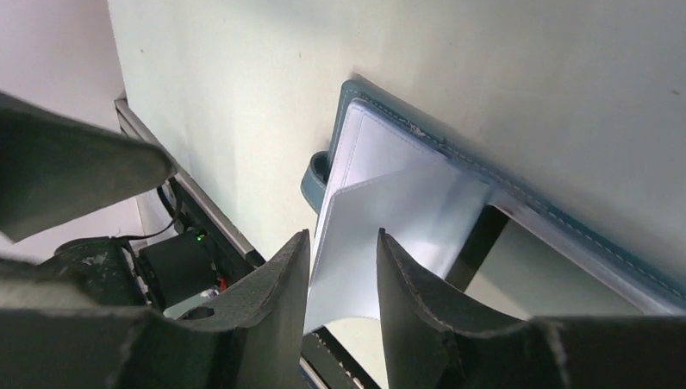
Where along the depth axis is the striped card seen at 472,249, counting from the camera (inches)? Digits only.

5.5

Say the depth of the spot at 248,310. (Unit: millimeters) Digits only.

75

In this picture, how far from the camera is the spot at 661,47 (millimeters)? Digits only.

90

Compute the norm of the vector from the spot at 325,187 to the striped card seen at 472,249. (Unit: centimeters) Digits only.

8.2

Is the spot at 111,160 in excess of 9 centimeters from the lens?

Yes

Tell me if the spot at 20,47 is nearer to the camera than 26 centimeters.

No

